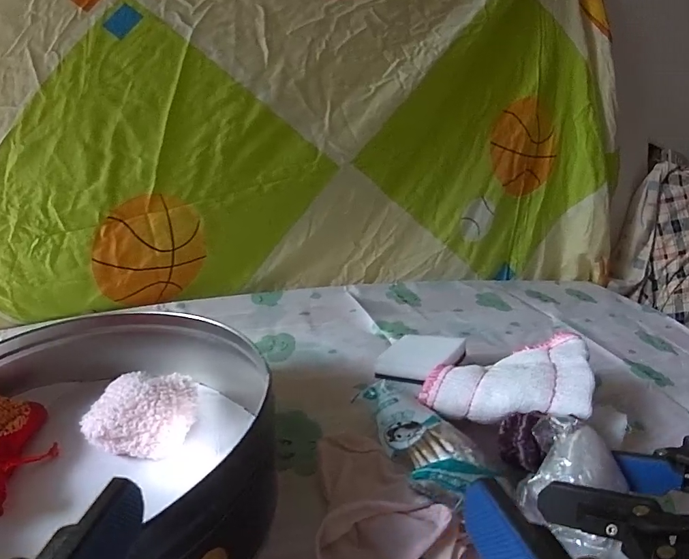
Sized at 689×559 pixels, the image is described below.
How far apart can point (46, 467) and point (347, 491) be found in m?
0.196

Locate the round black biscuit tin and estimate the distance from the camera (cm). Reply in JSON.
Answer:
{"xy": [205, 555], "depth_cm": 12.6}

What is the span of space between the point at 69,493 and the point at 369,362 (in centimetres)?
26.3

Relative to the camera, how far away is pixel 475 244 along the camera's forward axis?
0.610m

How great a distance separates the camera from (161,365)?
31.0 centimetres

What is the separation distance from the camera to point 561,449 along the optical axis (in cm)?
15.4

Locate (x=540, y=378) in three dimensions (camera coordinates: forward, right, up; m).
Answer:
(0.226, 0.119, -0.054)

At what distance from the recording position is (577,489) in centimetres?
13.0

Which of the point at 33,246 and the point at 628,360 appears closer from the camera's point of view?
the point at 628,360

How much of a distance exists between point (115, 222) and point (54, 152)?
12.0 cm

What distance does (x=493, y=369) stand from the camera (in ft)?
0.809

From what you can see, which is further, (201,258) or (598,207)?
(598,207)

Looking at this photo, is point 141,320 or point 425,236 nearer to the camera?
point 141,320

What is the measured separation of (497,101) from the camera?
55.9cm

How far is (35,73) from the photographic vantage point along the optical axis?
34.8 centimetres

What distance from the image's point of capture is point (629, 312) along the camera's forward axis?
526 mm

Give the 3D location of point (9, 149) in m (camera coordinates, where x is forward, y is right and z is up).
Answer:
(0.361, -0.383, 0.182)

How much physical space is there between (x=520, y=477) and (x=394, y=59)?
48.7 cm
